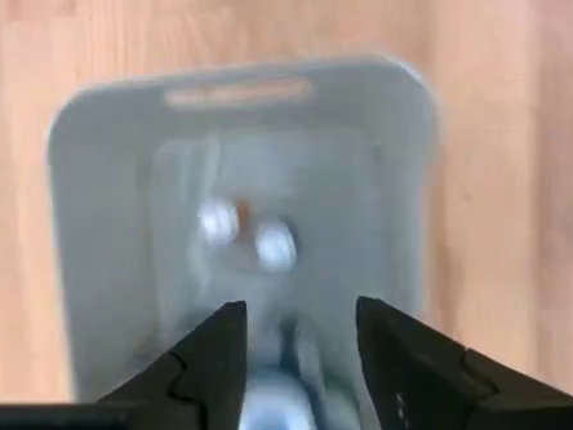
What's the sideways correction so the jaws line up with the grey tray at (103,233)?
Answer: left 8.4 cm
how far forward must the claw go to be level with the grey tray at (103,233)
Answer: 8.8 cm
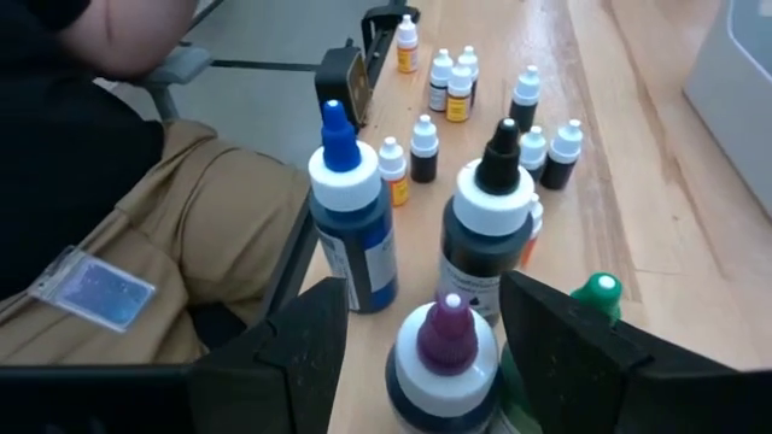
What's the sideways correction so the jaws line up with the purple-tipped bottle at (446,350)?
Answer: right 0.4 cm
